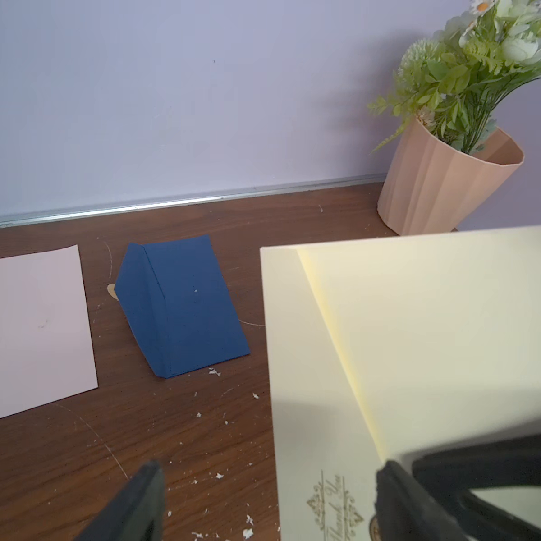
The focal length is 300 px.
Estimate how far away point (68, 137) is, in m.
0.431
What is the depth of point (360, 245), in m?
0.119
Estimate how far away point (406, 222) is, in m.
0.574
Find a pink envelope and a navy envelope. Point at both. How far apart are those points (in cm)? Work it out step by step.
Pink envelope: pixel (11, 328), depth ≈ 37.2 cm
Navy envelope: pixel (190, 309), depth ≈ 43.0 cm
Offset in the image plane ≈ 20.5 cm
Depth offset = 43.0 − 37.2 = 5.8 cm
Distance = √(offset in the image plane² + depth offset²) = √(20.5² + 5.8²) = 21.3 cm
